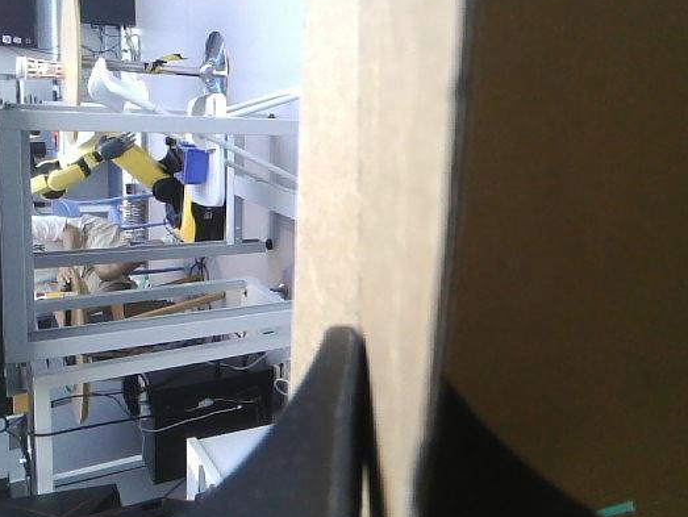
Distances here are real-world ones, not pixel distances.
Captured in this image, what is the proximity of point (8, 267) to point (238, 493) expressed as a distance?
1.28 meters

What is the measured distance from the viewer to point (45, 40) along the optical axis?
3.75m

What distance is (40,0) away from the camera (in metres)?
3.69

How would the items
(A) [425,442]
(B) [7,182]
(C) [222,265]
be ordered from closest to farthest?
(A) [425,442] → (B) [7,182] → (C) [222,265]

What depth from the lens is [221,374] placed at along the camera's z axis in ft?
8.65

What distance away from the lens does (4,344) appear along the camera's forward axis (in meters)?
1.24

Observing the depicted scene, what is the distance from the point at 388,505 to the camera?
8.6 cm

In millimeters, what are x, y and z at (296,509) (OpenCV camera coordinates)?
(-5, 25, 68)

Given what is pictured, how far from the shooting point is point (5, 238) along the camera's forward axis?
1.20m

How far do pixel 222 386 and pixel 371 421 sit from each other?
264.1 cm

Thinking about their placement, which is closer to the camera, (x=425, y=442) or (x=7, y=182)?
(x=425, y=442)

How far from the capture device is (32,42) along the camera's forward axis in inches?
146.17

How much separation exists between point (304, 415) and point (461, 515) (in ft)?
0.10

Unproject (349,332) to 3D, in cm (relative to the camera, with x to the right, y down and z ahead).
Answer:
(0.1, 1.3, 11.4)

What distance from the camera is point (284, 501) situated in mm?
70

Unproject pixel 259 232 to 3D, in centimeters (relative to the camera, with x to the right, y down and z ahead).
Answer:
(-34.3, -10.9, 266.5)

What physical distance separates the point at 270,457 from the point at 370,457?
2.3 cm

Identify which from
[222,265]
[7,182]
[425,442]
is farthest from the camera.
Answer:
[222,265]

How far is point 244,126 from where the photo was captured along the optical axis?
1.84m

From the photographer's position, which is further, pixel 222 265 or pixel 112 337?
pixel 222 265

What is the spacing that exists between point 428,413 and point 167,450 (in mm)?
2698
